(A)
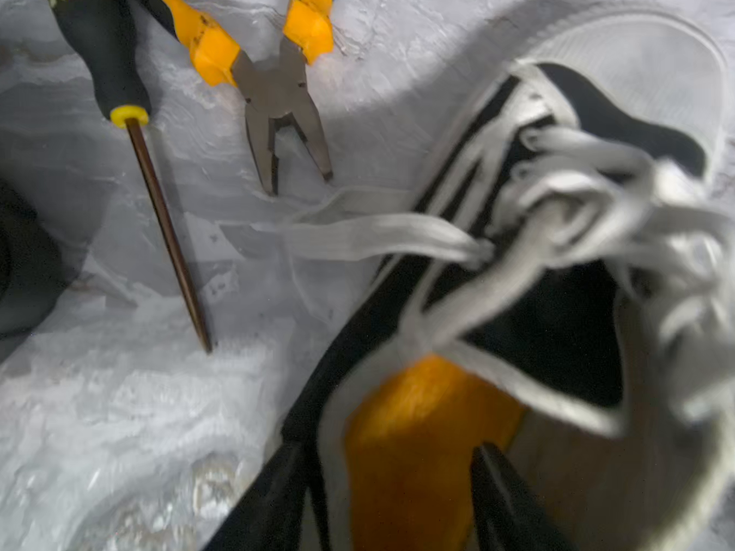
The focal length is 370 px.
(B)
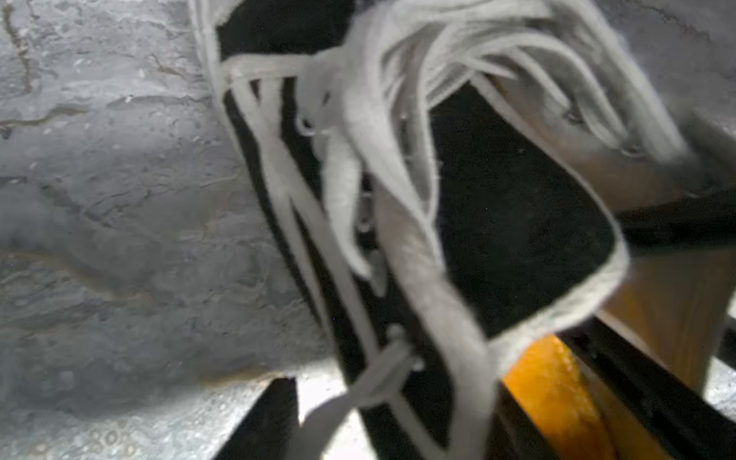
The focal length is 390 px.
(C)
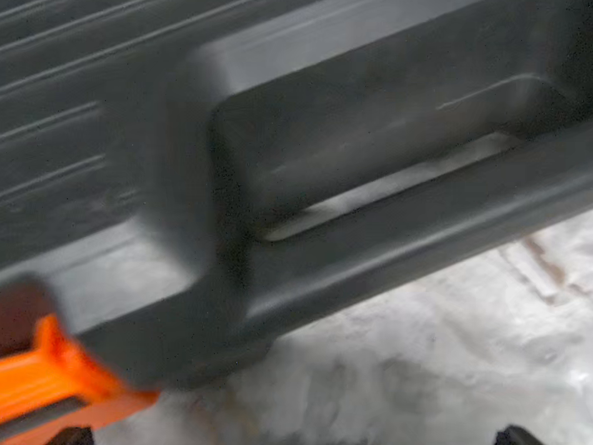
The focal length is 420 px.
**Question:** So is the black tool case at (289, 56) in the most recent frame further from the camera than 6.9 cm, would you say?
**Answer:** Yes

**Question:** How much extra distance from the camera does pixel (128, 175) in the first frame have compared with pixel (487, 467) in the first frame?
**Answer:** 8.1 cm

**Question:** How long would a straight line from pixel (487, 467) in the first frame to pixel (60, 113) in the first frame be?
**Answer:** 21.1 cm

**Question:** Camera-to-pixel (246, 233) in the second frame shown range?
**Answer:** 14.6 cm

